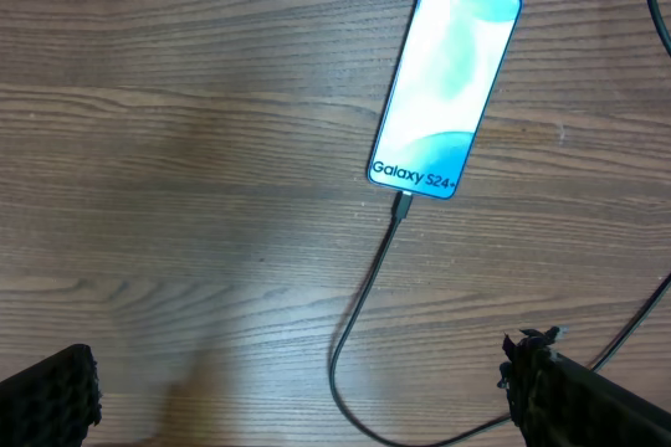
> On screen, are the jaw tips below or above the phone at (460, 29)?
The jaw tips appear below the phone at (460, 29) in the picture.
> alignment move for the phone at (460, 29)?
Shift it 12.4 cm to the right and 7.1 cm up.
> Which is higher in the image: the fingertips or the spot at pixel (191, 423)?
In the image, the fingertips appear higher than the spot at pixel (191, 423).
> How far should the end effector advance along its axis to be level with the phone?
Around 25.7 cm to go.
